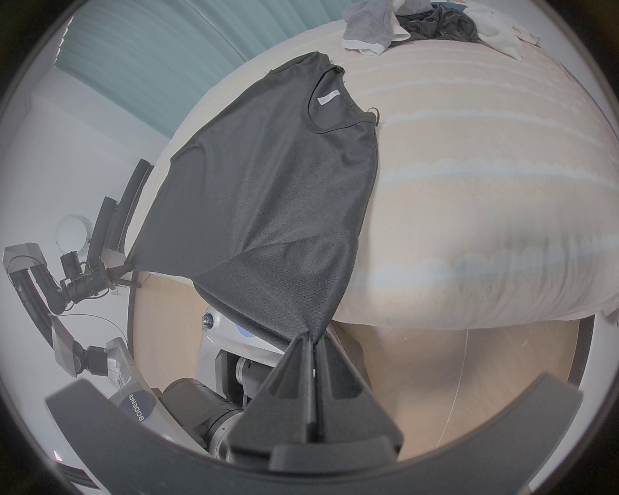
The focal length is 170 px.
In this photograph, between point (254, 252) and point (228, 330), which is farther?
point (228, 330)

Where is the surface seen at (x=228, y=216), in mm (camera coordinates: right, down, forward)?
(-104, -40, 202)

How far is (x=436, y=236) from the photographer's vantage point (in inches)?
3.87

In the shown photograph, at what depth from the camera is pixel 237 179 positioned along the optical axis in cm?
21.7

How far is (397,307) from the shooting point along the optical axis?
0.108m

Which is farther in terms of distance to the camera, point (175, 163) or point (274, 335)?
point (175, 163)

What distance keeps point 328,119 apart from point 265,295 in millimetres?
206

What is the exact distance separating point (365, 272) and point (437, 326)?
72 mm

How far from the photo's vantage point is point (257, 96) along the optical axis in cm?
28.5

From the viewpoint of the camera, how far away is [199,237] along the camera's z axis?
220mm

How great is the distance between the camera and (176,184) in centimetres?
34.4

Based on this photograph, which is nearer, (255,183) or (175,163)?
(255,183)

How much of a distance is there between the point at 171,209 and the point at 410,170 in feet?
1.430

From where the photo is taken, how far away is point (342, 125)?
0.156 meters

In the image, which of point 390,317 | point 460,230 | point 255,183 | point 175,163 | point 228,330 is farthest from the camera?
point 175,163

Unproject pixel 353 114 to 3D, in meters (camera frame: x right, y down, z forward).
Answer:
(0.051, -0.151, 0.156)

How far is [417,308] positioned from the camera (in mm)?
103

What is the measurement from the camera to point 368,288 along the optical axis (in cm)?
11.5

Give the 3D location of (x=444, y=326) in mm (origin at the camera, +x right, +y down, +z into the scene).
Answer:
(102, 60, 97)

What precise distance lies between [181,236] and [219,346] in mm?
320

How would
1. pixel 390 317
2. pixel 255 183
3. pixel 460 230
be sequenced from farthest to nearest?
pixel 255 183, pixel 390 317, pixel 460 230

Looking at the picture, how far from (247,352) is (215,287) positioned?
0.268 metres

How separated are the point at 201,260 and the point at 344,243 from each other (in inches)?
7.60
